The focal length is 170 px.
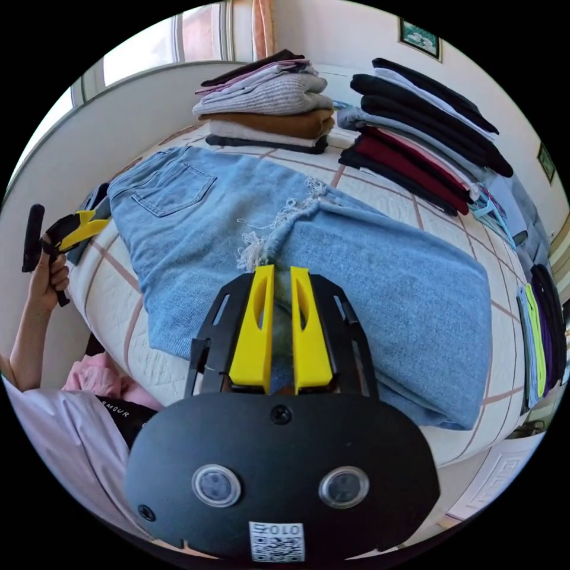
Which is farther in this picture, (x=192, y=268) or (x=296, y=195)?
(x=296, y=195)

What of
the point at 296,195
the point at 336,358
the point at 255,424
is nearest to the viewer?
the point at 255,424

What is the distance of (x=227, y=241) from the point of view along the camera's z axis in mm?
192

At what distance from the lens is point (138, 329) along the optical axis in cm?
17.4

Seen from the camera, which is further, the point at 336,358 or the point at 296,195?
the point at 296,195

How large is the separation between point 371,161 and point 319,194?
258mm

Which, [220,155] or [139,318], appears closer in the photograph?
[139,318]

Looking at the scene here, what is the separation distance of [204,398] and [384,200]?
41.0 cm

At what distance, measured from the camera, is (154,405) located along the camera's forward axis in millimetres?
133

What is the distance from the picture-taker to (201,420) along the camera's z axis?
4.1cm

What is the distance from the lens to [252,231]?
0.659ft

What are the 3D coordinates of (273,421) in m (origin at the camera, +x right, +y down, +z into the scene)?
(-0.004, 0.041, 0.043)

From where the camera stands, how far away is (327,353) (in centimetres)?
7.0

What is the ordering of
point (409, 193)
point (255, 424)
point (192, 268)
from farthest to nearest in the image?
point (409, 193) > point (192, 268) > point (255, 424)

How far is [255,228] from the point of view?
20.6cm

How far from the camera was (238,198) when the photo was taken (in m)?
0.226

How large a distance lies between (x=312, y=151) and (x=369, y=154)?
0.153 m

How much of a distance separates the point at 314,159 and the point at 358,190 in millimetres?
163

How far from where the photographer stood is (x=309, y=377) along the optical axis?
0.202 feet

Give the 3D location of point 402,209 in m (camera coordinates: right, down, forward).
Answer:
(0.250, -0.176, 0.281)

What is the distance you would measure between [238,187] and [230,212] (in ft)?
0.228

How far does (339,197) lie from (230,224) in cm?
17.5

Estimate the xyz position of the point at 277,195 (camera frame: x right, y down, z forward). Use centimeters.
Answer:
(-1.3, -15.3, 24.1)
